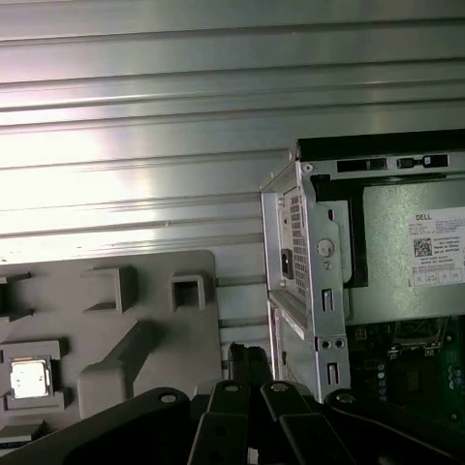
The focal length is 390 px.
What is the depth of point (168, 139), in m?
0.364
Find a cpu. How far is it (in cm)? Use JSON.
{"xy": [30, 379], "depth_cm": 34.2}
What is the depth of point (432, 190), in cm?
21.2
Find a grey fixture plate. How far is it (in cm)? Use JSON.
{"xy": [166, 321], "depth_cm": 36.0}
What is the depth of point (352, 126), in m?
0.368
